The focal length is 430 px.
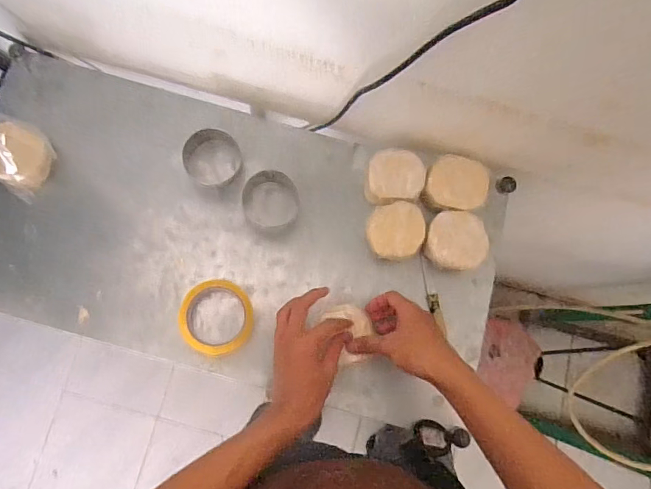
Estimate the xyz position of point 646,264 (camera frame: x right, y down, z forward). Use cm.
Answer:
(65.9, 4.1, 94.5)

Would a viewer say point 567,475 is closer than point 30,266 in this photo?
Yes

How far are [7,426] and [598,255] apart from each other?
166.7cm

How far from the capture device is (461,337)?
624mm

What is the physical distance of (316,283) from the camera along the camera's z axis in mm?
622

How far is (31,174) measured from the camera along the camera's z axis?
1.839 ft

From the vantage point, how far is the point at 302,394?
0.481 m

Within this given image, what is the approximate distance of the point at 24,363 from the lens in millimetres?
1262

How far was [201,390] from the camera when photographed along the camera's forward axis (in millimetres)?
1310

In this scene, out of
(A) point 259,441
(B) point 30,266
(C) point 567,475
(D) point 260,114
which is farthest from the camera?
(D) point 260,114

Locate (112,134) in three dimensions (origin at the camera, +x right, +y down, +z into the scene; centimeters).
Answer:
(-31.6, -16.3, 61.2)

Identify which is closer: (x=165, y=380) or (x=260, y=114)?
(x=260, y=114)

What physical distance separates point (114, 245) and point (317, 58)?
1.246ft

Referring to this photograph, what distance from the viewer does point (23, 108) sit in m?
0.619

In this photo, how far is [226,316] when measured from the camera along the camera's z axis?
594 millimetres

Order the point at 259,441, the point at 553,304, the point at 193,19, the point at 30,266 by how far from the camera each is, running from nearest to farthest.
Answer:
the point at 259,441 < the point at 193,19 < the point at 30,266 < the point at 553,304

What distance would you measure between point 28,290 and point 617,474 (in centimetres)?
167.7

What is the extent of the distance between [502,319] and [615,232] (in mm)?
365

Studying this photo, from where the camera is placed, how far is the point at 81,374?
1.262m

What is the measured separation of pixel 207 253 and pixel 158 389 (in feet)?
2.729

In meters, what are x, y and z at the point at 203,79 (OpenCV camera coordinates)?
(-0.179, -0.239, 0.610)

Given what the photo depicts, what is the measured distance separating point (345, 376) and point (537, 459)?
0.261 meters

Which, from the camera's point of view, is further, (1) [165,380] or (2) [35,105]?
(1) [165,380]
